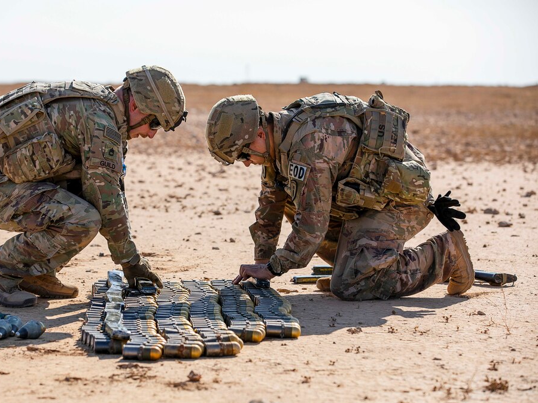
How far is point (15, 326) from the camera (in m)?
6.109
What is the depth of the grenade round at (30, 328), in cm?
598.4
